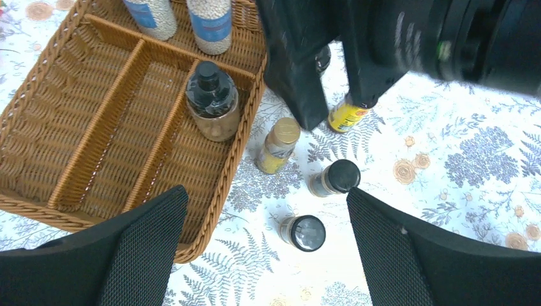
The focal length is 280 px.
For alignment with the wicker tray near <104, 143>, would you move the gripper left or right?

The answer is left.

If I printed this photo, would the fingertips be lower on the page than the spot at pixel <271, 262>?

No.

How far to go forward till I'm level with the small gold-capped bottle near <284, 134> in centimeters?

12 cm from the fingertips.

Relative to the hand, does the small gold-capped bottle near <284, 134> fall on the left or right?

Pretty sure it's right.

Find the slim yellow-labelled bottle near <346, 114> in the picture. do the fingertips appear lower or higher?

The fingertips are lower in the picture.

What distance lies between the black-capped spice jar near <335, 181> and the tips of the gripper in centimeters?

Distance is 20 cm.

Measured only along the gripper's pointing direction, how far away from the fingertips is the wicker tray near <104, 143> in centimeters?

Roughly 18 cm ahead of the tips.

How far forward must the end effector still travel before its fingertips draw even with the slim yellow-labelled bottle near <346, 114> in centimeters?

Around 21 cm to go.

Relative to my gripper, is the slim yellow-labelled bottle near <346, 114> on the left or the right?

Looks like right.

